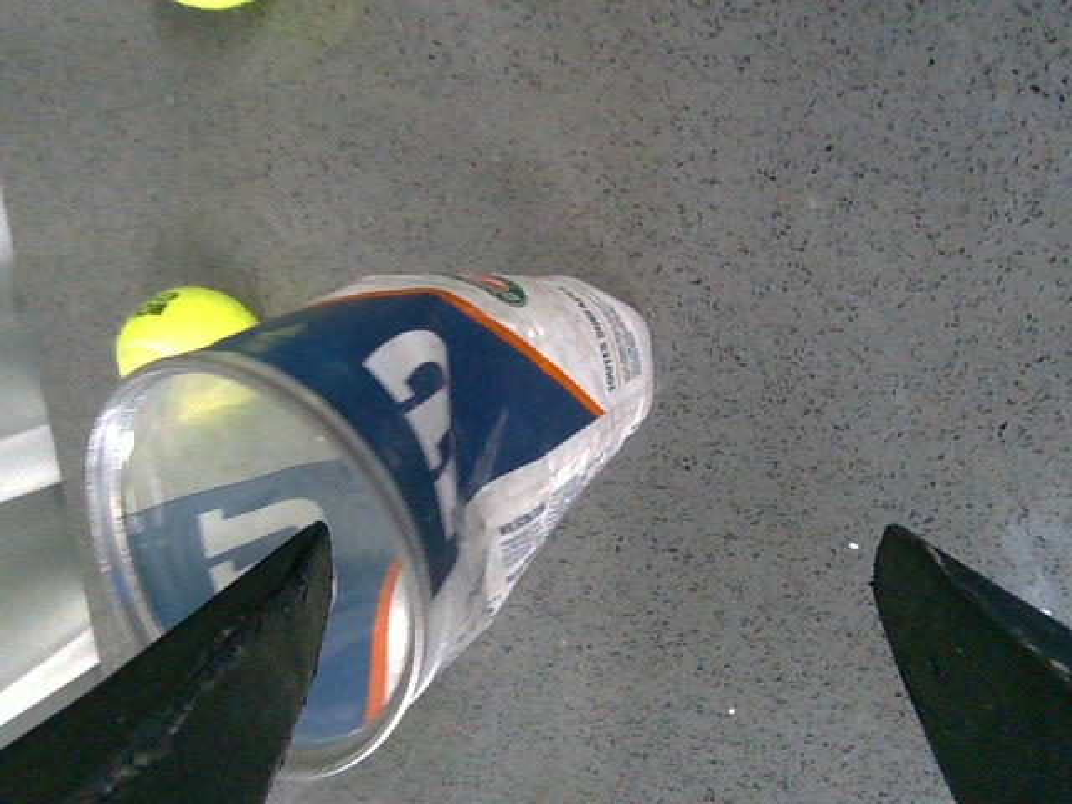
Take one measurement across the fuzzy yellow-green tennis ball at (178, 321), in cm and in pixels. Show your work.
True size ≈ 5.7 cm
Edges: (116, 344), (235, 301)
Apparent size = √((235 − 116)² + (344 − 301)²) = 127 px
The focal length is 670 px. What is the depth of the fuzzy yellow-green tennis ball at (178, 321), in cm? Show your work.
Distance = focal length × true size / apparent size = 670 × 5.7 / 127 = 30.1 cm
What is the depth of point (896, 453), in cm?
26.0
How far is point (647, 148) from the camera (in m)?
0.264
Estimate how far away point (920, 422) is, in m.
0.254
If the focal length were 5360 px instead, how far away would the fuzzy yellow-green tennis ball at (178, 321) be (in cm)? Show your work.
Distance = focal length × true size / apparent size = 5360 × 5.7 / 127 = 240.6 cm
